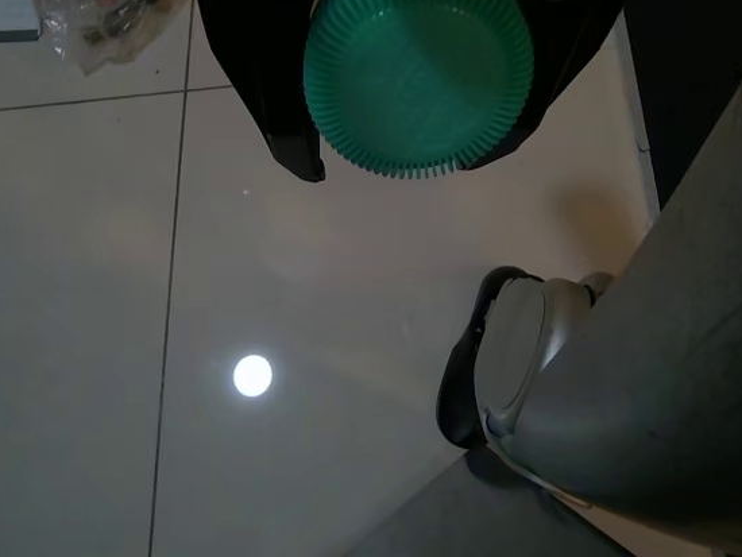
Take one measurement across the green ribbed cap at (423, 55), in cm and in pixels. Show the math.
Physical size ≈ 2.8 cm
Edges: (304, 55), (533, 55)
Size in pixels = 533 - 304 = 229 px
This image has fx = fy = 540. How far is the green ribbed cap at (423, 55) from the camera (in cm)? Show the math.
Distance = focal length · physical size / size in pixels = 540 · 2.8 / 229 = 6.6 cm
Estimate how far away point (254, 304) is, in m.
0.568
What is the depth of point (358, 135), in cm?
7.4
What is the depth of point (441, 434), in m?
0.525
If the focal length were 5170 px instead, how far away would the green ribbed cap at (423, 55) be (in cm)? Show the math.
Distance = focal length · physical size / size in pixels = 5170 · 2.8 / 229 = 63.2 cm
